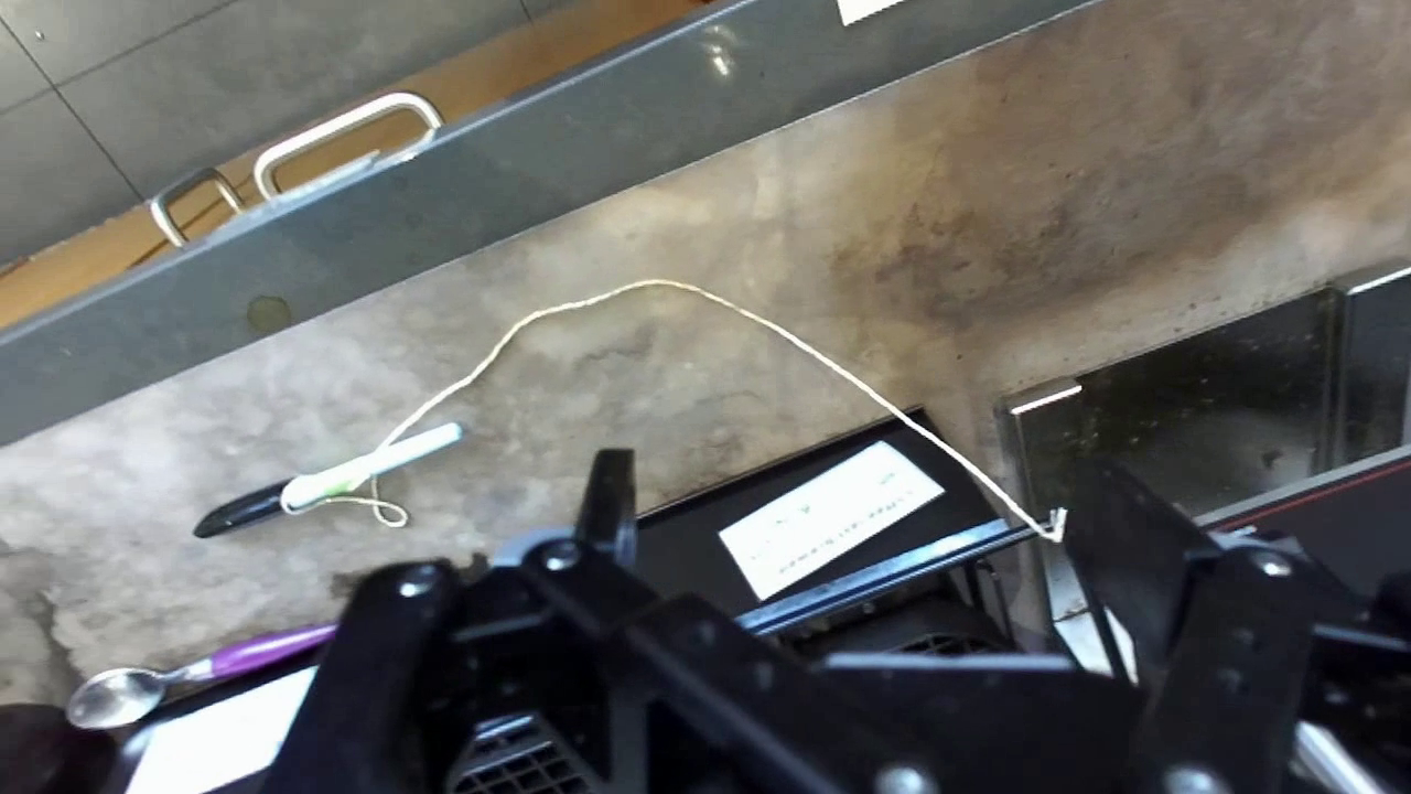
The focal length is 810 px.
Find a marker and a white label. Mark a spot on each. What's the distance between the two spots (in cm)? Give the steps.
Marker: at (301, 492), depth ≈ 39.2 cm
White label: at (869, 492), depth ≈ 38.0 cm
Gap in the image plane ≈ 27.2 cm
Depth gap = 39.2 − 38.0 = 1.2 cm
Total distance = √(gap in the image plane² + depth gap²) = √(27.2² + 1.2²) = 27.2 cm
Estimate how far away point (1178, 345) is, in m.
0.41
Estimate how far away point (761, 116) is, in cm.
33.4
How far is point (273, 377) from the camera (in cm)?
36.8
